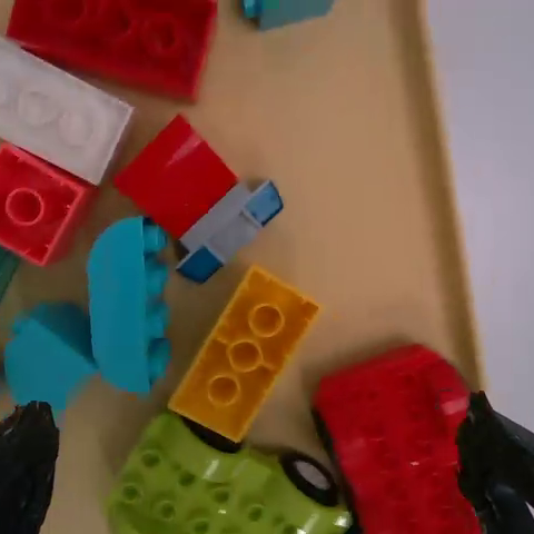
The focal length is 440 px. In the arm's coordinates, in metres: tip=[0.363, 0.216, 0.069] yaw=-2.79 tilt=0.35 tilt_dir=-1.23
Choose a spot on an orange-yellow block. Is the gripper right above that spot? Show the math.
Orange-yellow block: at (261, 325)
Where the gripper would land: (254, 342)
Gap right in the image ≈ 0.003 m
Gap up in the image ≈ 0.008 m
Image right, in the arm's axes = (cos(yaw), sin(yaw)) = (cos(-2.79), sin(-2.79)) = (-0.939, -0.344)
Image up, in the arm's axes = (-sin(yaw), cos(yaw)) = (0.344, -0.939)
Move = gap right × image right + gap up × image up = 0.003 × (-0.939, -0.344) + 0.008 × (0.344, -0.939) = (0.000, -0.009) m
Target = tip + move = (0.363, 0.216) + (0.000, -0.009) = (0.363, 0.207) m
Length of the move = √(0.000² + (-0.009)²) = 0.009 m
Lined up (within 0.02 m)? 0.009 < 0.02, so yes
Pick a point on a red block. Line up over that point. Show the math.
Red block: at (29, 206)
Where the gripper would land: (254, 342)
Gap right in the image ≈ -0.079 m
Gap up in the image ≈ 0.052 m
Image right, in the arm's axes = (cos(yaw), sin(yaw)) = (cos(-2.79), sin(-2.79)) = (-0.939, -0.344)
Image up, in the arm's axes = (-sin(yaw), cos(yaw)) = (0.344, -0.939)
Move = gap right × image right + gap up × image up = -0.079 × (-0.939, -0.344) + 0.052 × (0.344, -0.939) = (0.092, -0.022) m
Target = tip + move = (0.363, 0.216) + (0.092, -0.022) = (0.455, 0.194) m
Length of the move = √(0.092² + (-0.022)²) = 0.095 m
Lined up before the move (within 0.02 m)? 0.095 ≥ 0.02, so no
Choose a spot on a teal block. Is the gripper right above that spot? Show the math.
Teal block: at (126, 272)
Where the gripper would land: (254, 342)
Gap right in the image ≈ -0.043 m
Gap up in the image ≈ 0.030 m
Image right, in the arm's axes = (cos(yaw), sin(yaw)) = (cos(-2.79), sin(-2.79)) = (-0.939, -0.344)
Image up, in the arm's axes = (-sin(yaw), cos(yaw)) = (0.344, -0.939)
Move = gap right × image right + gap up × image up = -0.043 × (-0.939, -0.344) + 0.030 × (0.344, -0.939) = (0.051, -0.013) m
Target = tip + move = (0.363, 0.216) + (0.051, -0.013) = (0.414, 0.203) m
Length of the move = √(0.051² + (-0.013)²) = 0.053 m
Lined up (within 0.02 m)? 0.053 ≥ 0.02, so no
